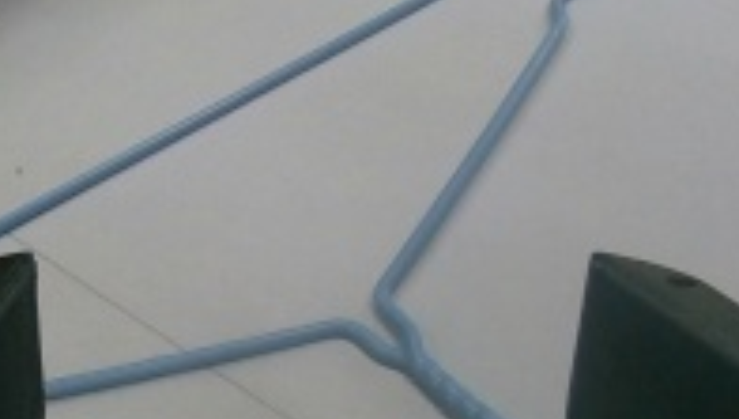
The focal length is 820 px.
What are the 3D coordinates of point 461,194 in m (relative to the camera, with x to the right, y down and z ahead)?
(0.025, -0.004, 0.241)

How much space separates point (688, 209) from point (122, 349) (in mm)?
153

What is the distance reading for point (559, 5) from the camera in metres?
0.299

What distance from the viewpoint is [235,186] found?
0.821ft

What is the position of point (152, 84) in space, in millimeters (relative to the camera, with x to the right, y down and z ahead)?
(-79, -45, 292)

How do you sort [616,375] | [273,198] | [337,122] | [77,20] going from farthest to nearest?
[77,20] → [337,122] → [273,198] → [616,375]

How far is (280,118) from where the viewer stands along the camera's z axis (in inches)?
10.70

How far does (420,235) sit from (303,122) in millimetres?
64

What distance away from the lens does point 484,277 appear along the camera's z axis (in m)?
0.219

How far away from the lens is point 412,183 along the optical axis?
0.246 m

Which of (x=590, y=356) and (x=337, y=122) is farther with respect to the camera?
(x=337, y=122)

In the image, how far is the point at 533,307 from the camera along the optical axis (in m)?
0.211

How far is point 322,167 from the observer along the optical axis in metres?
0.254

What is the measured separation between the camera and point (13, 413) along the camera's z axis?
0.082m

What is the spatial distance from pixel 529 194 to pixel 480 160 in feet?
0.061

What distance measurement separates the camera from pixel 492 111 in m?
0.266

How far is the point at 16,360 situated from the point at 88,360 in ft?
0.426

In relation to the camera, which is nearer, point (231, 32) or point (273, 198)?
point (273, 198)

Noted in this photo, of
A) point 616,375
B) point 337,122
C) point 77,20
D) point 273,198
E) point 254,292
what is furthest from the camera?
point 77,20

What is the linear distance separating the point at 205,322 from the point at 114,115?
4.04 inches

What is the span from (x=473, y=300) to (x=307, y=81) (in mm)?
108

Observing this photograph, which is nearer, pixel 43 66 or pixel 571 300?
pixel 571 300

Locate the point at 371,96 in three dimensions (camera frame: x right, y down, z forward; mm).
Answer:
(0, -37, 276)
